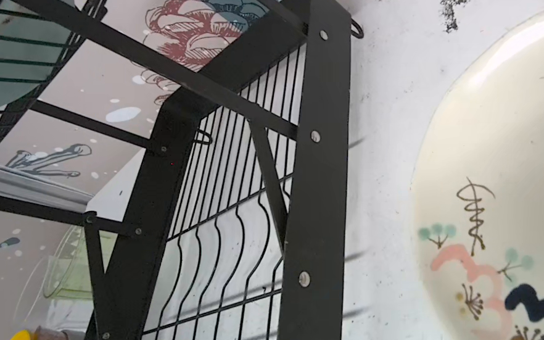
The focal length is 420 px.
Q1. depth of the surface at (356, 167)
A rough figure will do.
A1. Roughly 34 centimetres

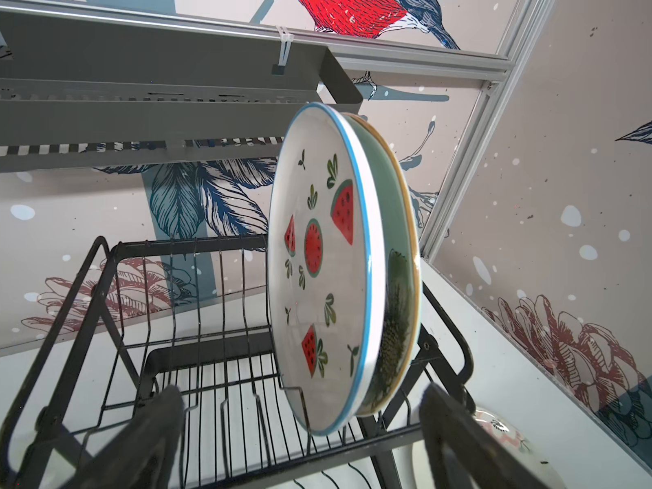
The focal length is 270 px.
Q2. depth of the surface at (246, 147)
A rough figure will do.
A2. Roughly 29 centimetres

